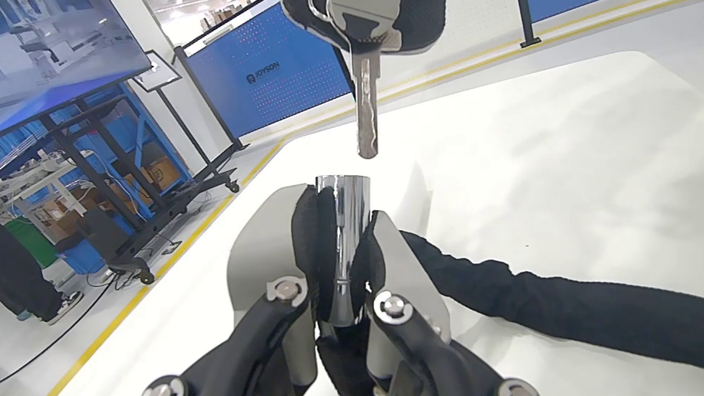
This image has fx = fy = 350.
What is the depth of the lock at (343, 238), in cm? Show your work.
Physical size ≈ 4.9 cm
Edge pixels: (343, 175), (343, 327)
Size in the image = 327 - 175 = 152 px
Distance from the camera = focal length × physical size / size in the image = 350 × 4.9 / 152 = 11.3 cm
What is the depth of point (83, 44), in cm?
207.0
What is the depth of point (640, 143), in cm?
29.3
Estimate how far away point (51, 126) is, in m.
1.875
